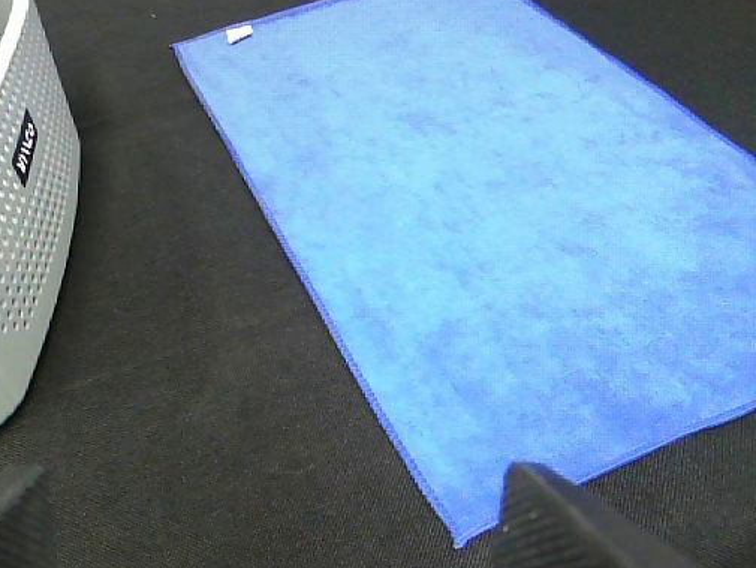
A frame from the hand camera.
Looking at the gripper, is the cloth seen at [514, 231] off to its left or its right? right
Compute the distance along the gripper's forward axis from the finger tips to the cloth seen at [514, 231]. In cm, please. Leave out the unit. 40.2
